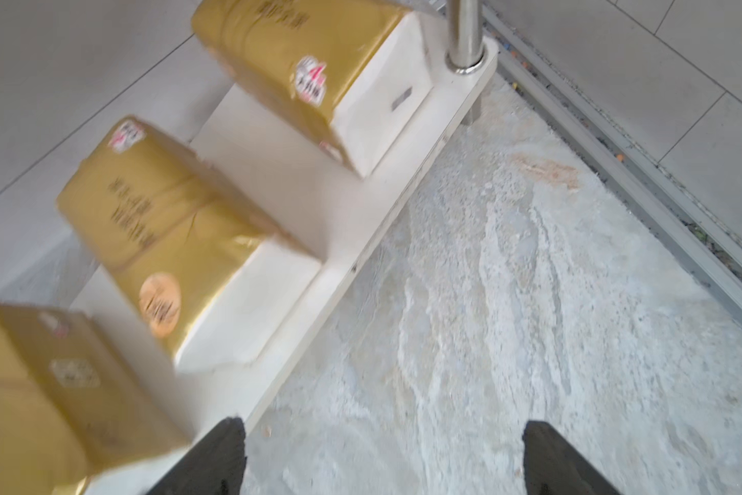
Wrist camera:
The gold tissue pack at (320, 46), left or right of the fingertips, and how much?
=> left: 3.7 cm
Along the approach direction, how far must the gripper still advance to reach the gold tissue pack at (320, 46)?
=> roughly 15.5 cm
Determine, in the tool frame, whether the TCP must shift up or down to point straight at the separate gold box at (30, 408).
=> down
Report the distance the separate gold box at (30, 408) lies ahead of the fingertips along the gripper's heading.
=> roughly 6.9 cm
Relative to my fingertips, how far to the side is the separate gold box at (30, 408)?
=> left: 20.2 cm
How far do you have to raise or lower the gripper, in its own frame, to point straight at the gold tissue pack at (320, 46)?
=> up: 9.1 cm
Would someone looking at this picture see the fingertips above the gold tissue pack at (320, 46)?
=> no
